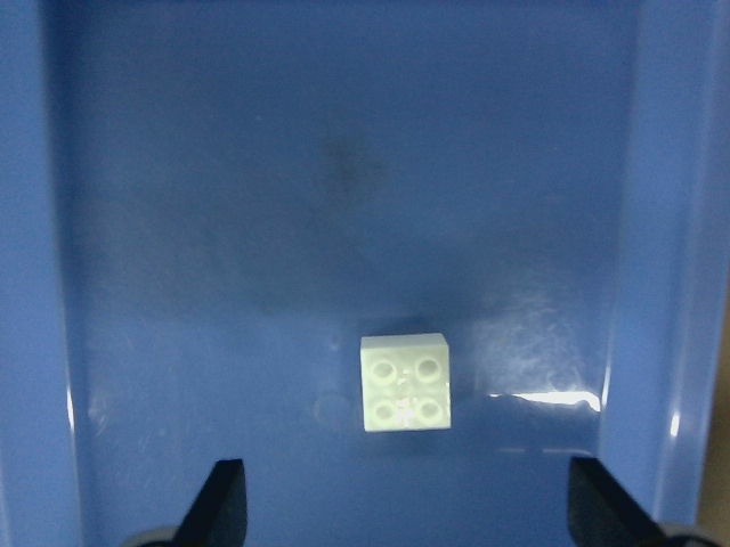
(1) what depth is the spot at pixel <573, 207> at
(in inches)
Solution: 7.9
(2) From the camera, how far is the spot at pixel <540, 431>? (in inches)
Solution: 8.5
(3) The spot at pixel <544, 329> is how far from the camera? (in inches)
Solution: 8.2
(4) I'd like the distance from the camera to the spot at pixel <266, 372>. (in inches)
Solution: 8.4
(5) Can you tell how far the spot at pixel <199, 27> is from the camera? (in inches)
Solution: 7.7
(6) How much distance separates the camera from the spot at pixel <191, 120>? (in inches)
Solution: 7.9
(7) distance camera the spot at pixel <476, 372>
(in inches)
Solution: 8.4
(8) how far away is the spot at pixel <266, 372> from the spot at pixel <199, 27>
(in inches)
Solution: 5.3
